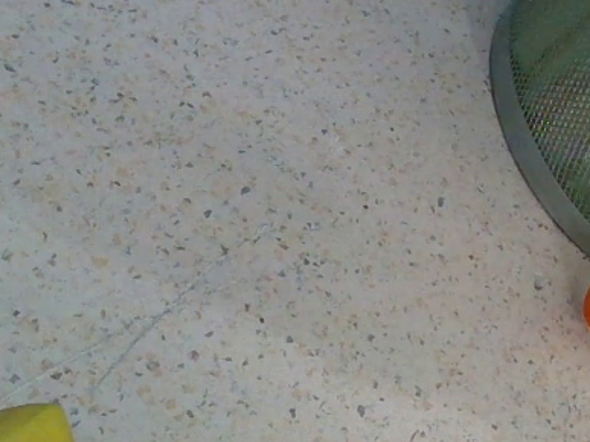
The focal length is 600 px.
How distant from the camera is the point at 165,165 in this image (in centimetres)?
23.2

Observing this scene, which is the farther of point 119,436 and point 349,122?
point 349,122

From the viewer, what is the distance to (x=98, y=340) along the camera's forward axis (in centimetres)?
20.1

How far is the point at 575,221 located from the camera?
0.292 metres

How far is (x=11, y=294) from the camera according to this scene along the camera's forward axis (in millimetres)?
197

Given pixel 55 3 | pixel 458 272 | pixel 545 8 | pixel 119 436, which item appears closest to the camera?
pixel 119 436

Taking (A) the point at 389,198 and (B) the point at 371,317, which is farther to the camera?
(A) the point at 389,198

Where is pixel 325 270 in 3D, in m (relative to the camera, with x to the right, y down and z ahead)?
(0.013, 0.020, 0.241)

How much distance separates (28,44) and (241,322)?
12.9cm

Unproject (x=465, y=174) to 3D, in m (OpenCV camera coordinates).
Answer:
(0.085, -0.023, 0.287)

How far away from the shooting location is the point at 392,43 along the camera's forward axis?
0.300 meters

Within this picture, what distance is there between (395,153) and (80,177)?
0.136 m

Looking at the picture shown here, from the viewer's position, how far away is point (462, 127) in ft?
0.980

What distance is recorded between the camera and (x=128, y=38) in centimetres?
24.5

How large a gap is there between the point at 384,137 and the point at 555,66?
3.59 inches

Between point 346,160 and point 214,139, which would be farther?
point 346,160

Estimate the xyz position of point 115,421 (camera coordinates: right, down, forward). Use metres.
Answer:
(-0.056, 0.063, 0.194)

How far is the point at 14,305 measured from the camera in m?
0.196

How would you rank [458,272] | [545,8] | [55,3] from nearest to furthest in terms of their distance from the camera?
[55,3] → [458,272] → [545,8]

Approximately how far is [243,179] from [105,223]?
2.17 inches

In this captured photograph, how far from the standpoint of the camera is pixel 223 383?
0.690ft

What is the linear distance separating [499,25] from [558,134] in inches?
3.57

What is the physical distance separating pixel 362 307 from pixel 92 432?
10.7 cm
